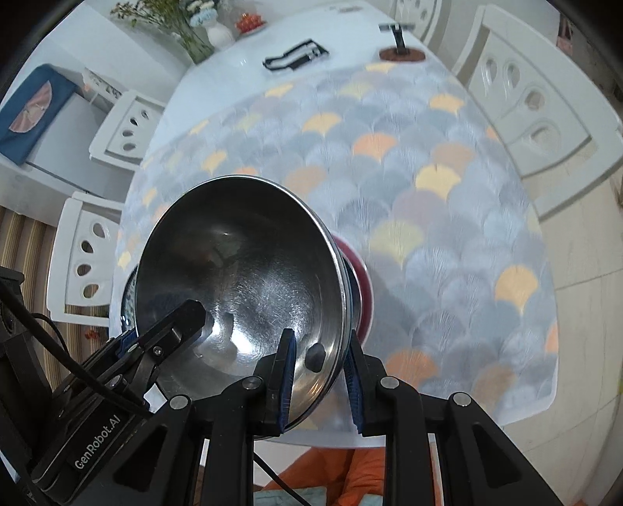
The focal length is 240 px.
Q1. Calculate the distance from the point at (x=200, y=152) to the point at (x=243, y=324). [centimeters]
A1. approximately 38.3 centimeters

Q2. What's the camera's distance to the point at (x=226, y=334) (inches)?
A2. approximately 5.8 inches

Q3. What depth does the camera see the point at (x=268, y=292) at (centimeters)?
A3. approximately 14.3 centimeters

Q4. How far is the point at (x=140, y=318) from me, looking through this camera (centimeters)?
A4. approximately 10.9 centimeters

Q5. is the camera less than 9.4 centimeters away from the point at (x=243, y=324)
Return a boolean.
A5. false

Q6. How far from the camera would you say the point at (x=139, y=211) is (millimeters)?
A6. approximately 411 millimeters

